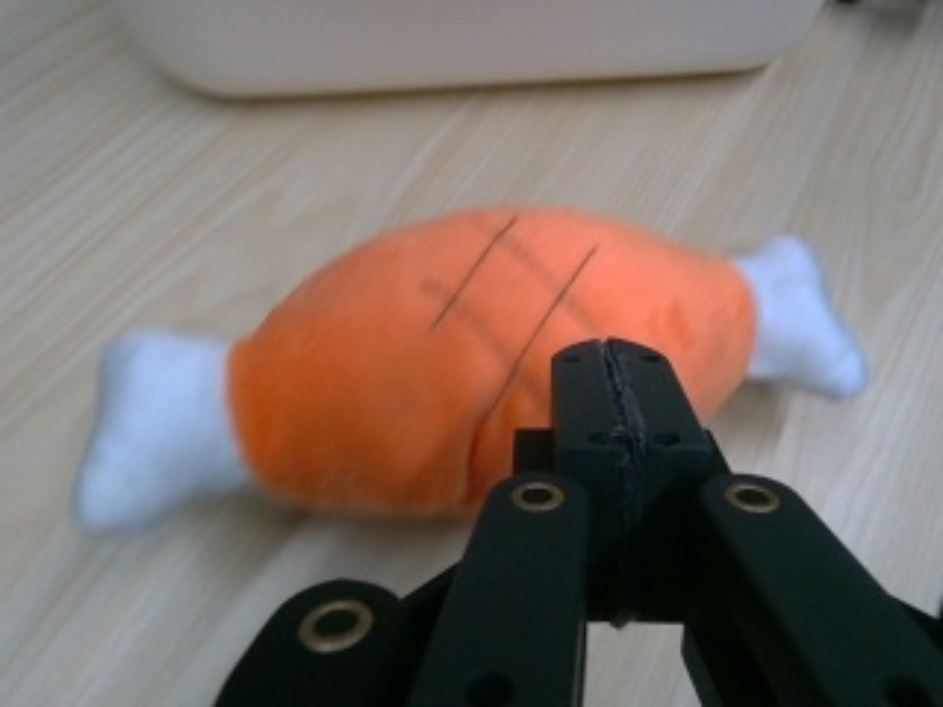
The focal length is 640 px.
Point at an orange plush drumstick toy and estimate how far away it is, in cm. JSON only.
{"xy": [355, 410], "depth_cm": 13.2}
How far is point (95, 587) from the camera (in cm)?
15.3
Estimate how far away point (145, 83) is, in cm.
22.4
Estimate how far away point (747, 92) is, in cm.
25.3
